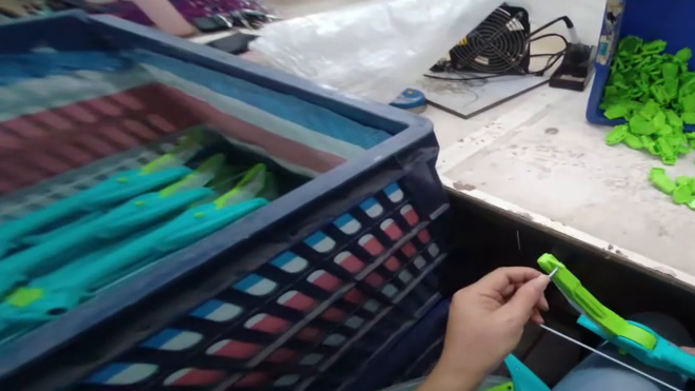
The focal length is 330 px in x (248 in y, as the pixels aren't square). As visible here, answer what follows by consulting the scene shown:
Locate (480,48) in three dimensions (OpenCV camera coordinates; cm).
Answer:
(20.6, -35.7, 61.1)

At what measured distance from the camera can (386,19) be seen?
62.5 centimetres

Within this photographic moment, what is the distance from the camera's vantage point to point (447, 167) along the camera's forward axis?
48.4 cm

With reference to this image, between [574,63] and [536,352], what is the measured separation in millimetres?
952

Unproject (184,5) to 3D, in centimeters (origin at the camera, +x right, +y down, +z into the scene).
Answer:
(-30.1, -54.9, 109.4)

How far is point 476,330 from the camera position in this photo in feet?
0.787

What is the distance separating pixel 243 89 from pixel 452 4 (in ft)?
1.068

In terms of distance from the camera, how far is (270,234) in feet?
1.033

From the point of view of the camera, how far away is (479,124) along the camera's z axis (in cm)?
54.1

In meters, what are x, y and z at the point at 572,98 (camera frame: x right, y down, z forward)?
(0.352, -0.243, 0.524)

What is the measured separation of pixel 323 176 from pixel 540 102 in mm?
433

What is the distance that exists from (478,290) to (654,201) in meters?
0.279

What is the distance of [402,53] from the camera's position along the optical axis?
56.6 centimetres

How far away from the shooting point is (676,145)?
34.4cm

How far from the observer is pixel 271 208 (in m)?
0.315

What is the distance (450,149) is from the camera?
0.514 m

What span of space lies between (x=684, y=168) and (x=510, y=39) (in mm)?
438
